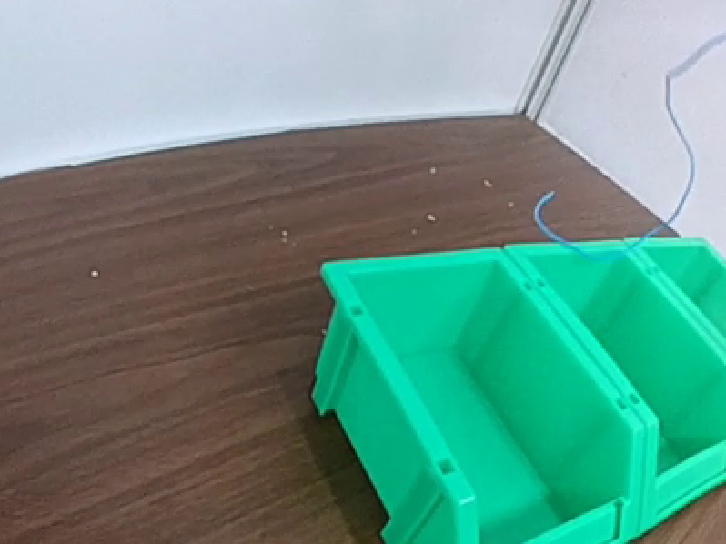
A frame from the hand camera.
- depth at the point at (204, 257): 41.1 cm.
- the point at (179, 164) distance from viewpoint: 49.1 cm.
- distance from camera to the point at (448, 413): 35.6 cm.
- greater camera distance (the point at (514, 448), the point at (284, 499)): The point at (514, 448).
- camera range to the point at (19, 528): 23.5 cm.
